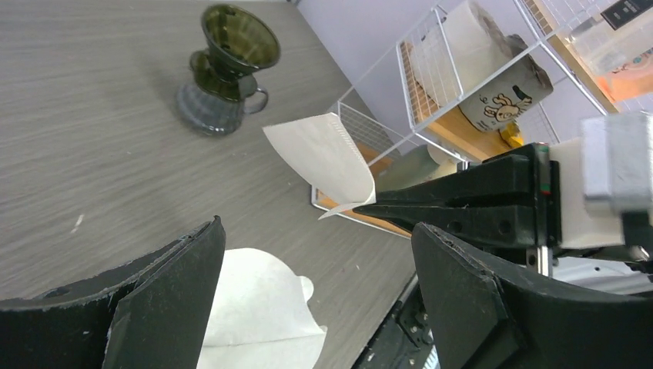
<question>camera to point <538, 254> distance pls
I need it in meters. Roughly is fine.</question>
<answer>0.18</answer>
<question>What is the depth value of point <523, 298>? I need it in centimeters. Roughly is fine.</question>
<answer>7</answer>
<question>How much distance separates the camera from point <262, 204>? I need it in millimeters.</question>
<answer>539</answer>
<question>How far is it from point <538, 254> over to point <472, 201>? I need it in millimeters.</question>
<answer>48</answer>
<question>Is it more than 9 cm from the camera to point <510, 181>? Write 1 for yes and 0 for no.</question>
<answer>1</answer>
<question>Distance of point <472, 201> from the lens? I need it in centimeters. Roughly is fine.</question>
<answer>21</answer>
